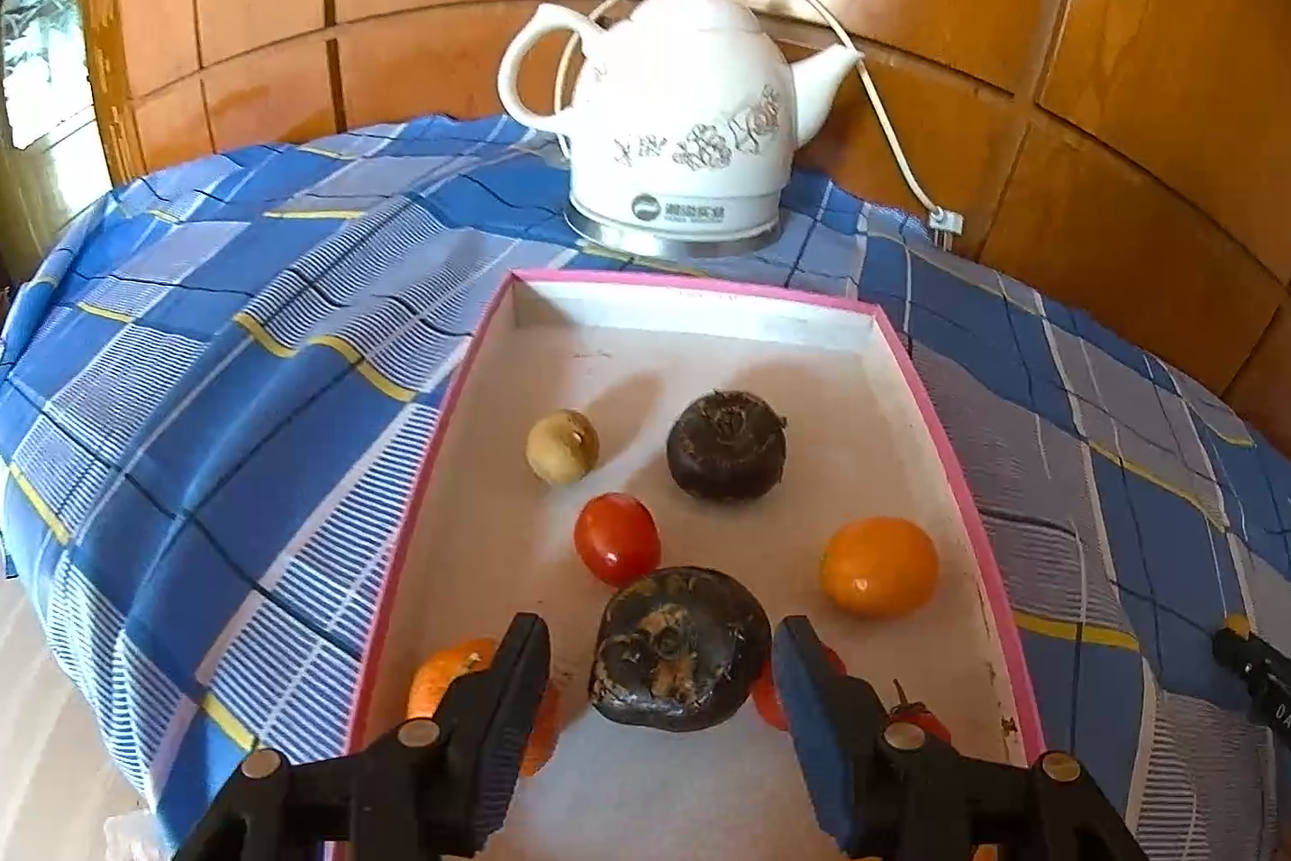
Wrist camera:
Point to the blue checked desk cloth, then give the depth in m. Answer "unknown" if you can't see it.
(212, 413), 0.206 m
Can you see the white kettle? Reply YES or NO.
YES.
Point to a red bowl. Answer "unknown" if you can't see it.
unknown
Locate an orange fruit and estimate the distance from the camera (m). Answer "unknown" if you can't see it.
(880, 580), 0.159 m
Locate the pink-rimmed tray and estimate the distance from the camera (m). Answer "unknown" if you can't see it.
(913, 462), 0.216 m
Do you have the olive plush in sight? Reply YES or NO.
NO.
